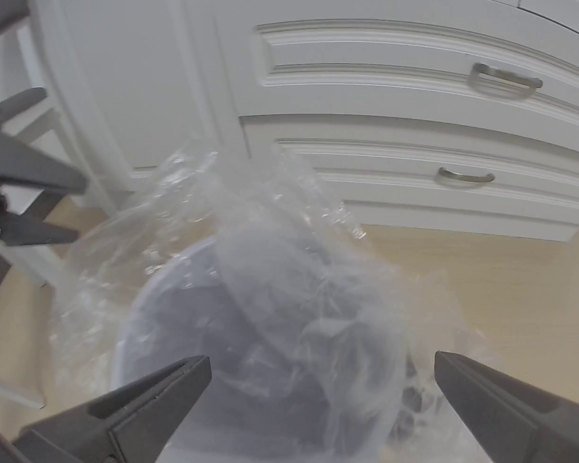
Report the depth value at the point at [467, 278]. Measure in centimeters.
Roughly 40.5 cm.

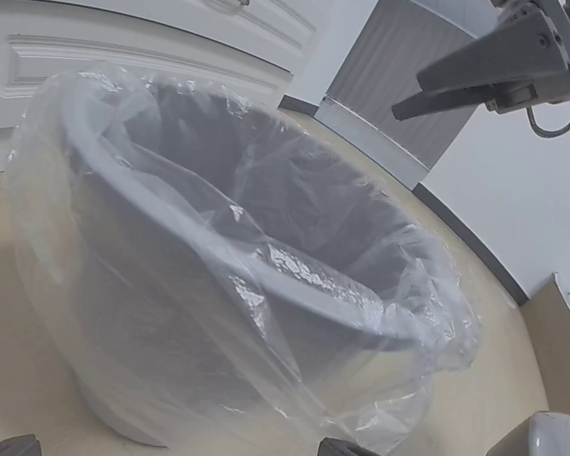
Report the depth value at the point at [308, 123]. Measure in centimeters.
Roughly 216.5 cm.

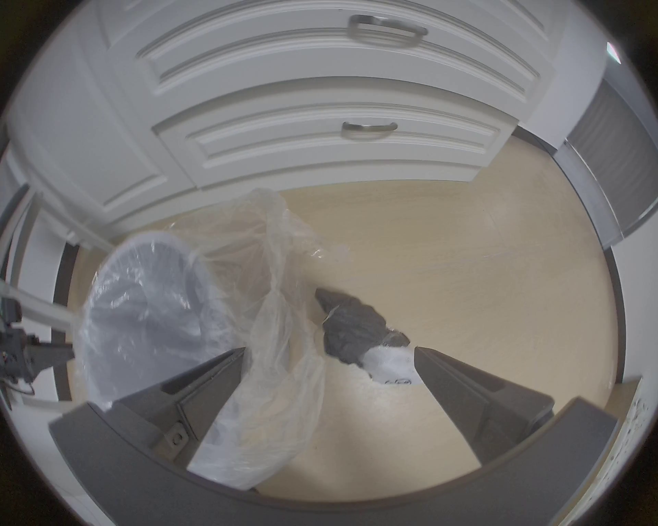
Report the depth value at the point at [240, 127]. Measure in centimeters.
Roughly 24.7 cm.

